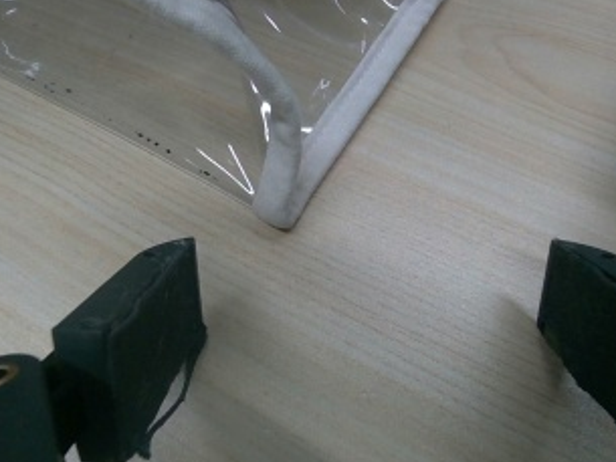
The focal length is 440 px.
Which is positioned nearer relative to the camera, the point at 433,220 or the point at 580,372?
the point at 580,372

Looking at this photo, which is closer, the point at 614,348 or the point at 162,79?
the point at 614,348

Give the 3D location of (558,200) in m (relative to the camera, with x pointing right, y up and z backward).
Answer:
(0.070, 0.008, -0.118)

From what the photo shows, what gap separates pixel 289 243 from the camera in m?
0.12

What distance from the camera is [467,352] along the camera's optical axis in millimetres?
100

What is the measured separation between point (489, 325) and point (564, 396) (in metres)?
0.02

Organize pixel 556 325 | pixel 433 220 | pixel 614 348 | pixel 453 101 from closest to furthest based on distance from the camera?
pixel 614 348 → pixel 556 325 → pixel 433 220 → pixel 453 101

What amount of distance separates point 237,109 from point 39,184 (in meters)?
0.06

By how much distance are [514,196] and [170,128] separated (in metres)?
0.10

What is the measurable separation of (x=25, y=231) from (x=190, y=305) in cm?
6.7

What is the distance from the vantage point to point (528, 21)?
15.5cm

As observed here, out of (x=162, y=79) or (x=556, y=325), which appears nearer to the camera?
(x=556, y=325)

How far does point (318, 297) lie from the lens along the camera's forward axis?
108mm

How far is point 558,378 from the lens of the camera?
9.6 centimetres

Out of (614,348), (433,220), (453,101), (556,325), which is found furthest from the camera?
(453,101)

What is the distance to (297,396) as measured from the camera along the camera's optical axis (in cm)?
9.7

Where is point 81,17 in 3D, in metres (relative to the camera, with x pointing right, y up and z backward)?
(-0.084, 0.079, -0.167)

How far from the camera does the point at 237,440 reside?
0.308ft

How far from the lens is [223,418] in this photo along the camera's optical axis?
0.10m

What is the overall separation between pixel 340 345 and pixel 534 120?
93 millimetres

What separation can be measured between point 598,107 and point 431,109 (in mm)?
53

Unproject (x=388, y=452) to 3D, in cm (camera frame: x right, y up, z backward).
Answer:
(1.7, -4.7, -9.1)

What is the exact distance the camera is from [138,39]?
15.9 centimetres
